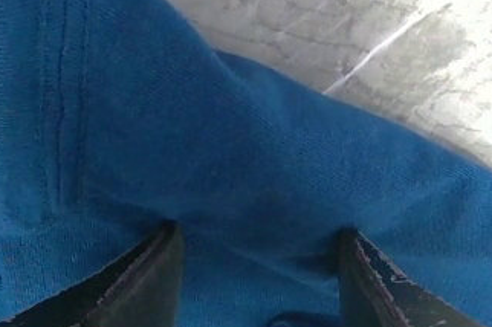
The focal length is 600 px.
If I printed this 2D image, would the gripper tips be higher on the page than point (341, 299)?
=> yes
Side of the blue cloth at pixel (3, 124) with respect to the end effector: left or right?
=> left
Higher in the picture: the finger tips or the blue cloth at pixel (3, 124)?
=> the blue cloth at pixel (3, 124)
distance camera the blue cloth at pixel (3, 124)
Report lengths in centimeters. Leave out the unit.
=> 11.2
